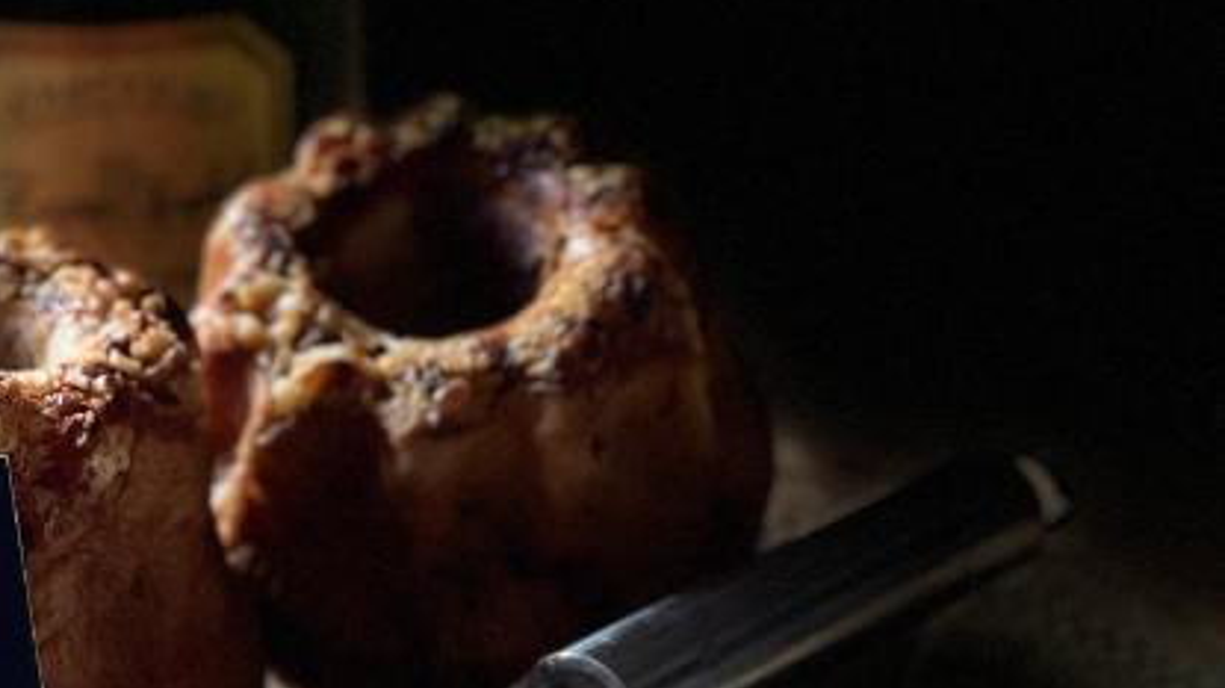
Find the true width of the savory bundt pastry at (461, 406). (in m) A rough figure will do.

0.09

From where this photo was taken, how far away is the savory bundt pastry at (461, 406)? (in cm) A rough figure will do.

73

